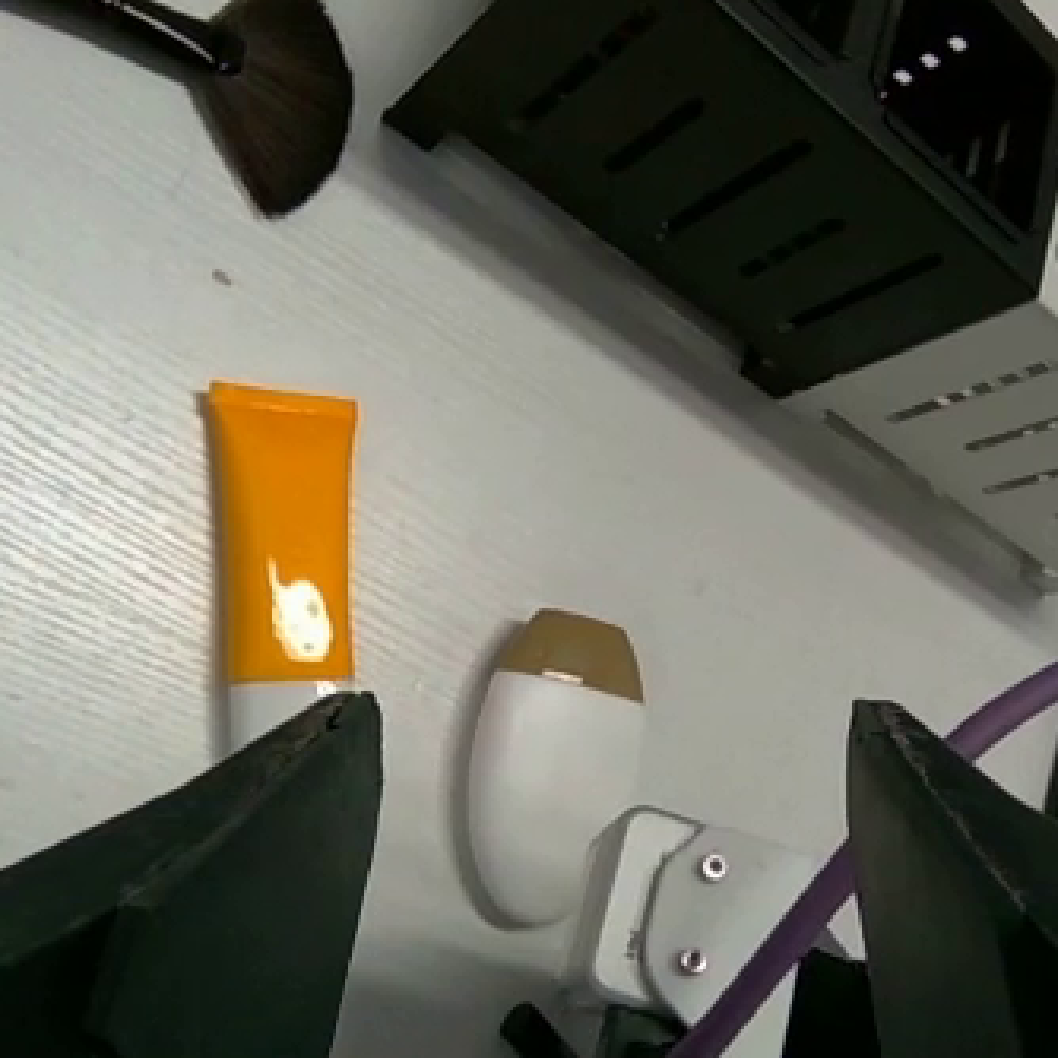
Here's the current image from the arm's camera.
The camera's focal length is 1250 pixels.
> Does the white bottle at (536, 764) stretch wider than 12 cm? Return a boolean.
false
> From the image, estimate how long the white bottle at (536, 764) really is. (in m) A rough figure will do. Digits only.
0.10
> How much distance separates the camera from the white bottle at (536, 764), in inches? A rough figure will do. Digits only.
16
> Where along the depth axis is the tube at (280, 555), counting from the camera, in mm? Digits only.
361
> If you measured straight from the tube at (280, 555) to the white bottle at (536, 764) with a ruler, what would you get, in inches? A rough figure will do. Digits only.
4
